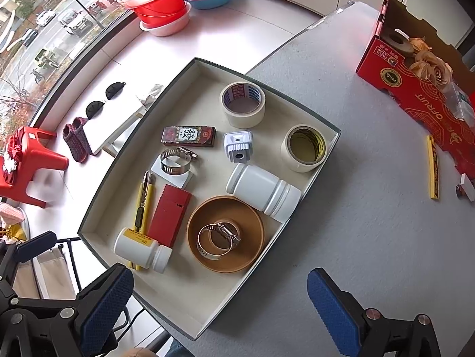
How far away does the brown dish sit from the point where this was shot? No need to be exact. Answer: Approx. 22cm.
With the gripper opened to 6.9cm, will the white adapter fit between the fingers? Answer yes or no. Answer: Yes.
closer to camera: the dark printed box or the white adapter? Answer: The white adapter.
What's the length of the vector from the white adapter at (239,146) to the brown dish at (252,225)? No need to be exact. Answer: Approx. 8cm.
